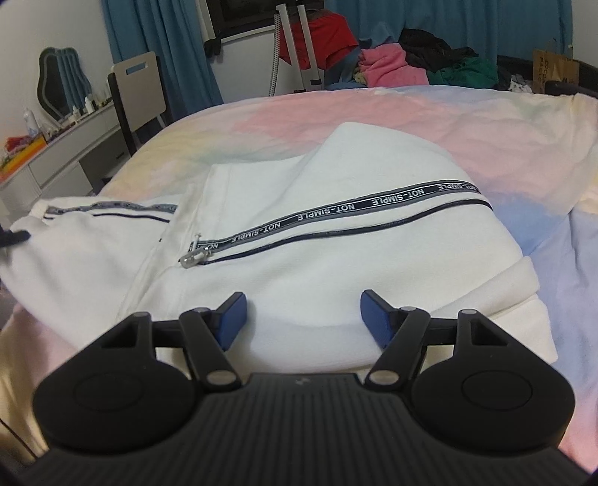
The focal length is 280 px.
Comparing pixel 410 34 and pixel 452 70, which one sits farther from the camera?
pixel 410 34

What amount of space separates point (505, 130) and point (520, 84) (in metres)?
1.178

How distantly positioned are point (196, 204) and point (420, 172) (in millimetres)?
206

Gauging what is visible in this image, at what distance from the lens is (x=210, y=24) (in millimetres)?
1374

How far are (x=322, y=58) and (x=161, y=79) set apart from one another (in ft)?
2.734

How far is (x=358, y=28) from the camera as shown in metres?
1.204

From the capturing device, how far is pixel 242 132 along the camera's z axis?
471 millimetres

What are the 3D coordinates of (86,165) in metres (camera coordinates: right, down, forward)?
(-1.262, -0.392, 1.207)

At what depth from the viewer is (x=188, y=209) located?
0.832ft

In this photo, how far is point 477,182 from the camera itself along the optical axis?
0.931 ft

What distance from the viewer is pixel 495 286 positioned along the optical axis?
140 mm

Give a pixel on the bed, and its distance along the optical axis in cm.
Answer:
(374, 112), 46.0 cm

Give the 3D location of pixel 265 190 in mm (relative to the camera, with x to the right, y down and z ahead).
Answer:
(-36, -39, 249)

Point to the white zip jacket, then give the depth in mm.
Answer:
(336, 243), 180 mm

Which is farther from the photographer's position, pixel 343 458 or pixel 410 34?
pixel 410 34

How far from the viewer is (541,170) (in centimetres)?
28.3

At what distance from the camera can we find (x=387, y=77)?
1.102 metres

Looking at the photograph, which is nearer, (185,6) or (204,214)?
(204,214)

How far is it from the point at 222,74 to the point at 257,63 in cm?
25.7
